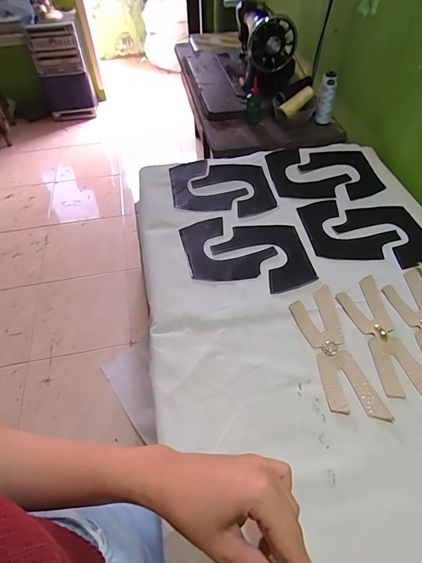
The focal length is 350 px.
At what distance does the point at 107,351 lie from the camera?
4.485 feet

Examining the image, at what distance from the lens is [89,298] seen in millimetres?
1531

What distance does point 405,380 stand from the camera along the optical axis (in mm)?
522

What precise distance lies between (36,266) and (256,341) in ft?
4.573

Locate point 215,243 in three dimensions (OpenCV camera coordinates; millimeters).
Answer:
(10, -79, 722)

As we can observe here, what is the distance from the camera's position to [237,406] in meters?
0.513

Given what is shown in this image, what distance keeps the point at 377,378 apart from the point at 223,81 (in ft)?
3.177

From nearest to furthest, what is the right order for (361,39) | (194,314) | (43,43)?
1. (194,314)
2. (361,39)
3. (43,43)

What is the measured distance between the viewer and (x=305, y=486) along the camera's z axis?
443 millimetres

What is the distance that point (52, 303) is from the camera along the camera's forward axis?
152.6 cm

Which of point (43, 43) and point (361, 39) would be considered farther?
point (43, 43)

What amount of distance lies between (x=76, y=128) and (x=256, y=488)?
276.0 centimetres

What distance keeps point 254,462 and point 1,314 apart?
1536mm

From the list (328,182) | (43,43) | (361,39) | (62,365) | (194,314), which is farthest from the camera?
(43,43)

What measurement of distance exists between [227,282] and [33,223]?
1557 mm

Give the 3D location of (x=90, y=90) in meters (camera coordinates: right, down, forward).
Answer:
(-0.854, -1.357, 2.481)

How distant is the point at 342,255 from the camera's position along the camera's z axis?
2.256ft

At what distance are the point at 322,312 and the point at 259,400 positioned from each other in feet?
0.639

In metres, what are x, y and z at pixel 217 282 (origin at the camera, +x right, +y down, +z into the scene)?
(0.013, 0.001, 0.661)

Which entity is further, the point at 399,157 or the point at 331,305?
the point at 399,157

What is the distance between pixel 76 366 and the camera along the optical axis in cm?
134.0

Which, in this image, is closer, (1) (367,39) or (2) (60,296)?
(1) (367,39)

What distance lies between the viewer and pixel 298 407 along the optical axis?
0.509 m
